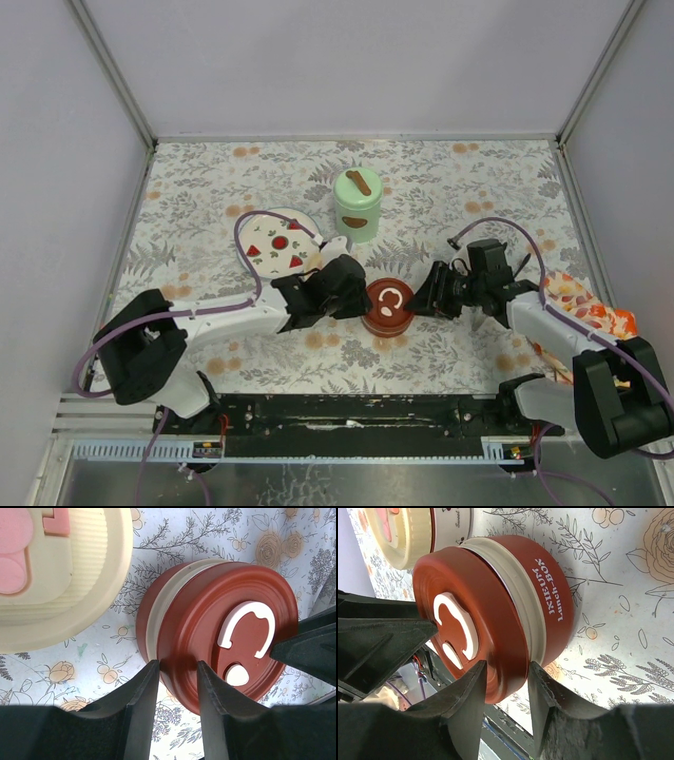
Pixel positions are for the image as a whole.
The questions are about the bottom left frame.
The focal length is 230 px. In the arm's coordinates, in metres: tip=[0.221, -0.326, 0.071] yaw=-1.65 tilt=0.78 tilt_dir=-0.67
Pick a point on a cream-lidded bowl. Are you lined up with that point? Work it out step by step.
Cream-lidded bowl: pixel (37, 577)
Where the gripper would land if lowered straight down: (178, 664)
Gap right in the picture ≈ -0.073 m
Gap up in the picture ≈ 0.055 m
Picture right, in the arm's axes = (cos(yaw), sin(yaw)) = (cos(-1.65), sin(-1.65)) = (-0.079, -0.997)
Picture up, in the arm's axes = (-sin(yaw), cos(yaw)) = (0.997, -0.079)
Move = gap right · picture right + gap up · picture up = -0.073 · (-0.079, -0.997) + 0.055 · (0.997, -0.079) = (0.061, 0.068) m
Goal = tip + move = (0.221, -0.326) + (0.061, 0.068) = (0.282, -0.258) m
Length of the move = √(0.061² + 0.068²) = 0.091 m
Lined up (within 0.02 m)? 0.091 ≥ 0.02, so no
